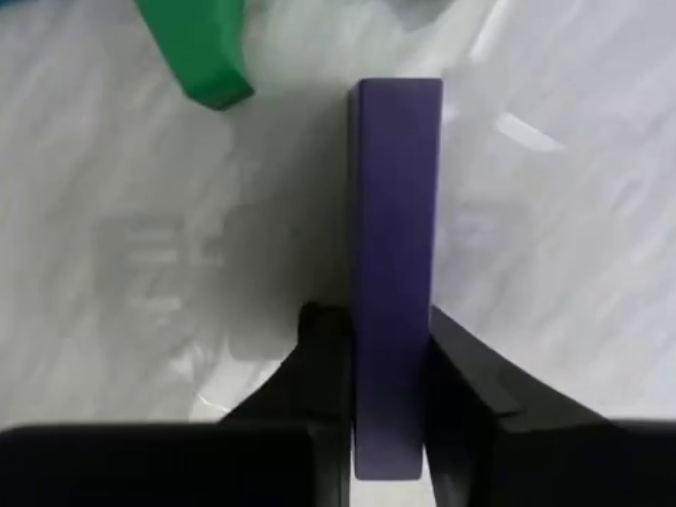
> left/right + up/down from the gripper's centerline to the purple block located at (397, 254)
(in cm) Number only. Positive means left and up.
[-0.1, +2.8]
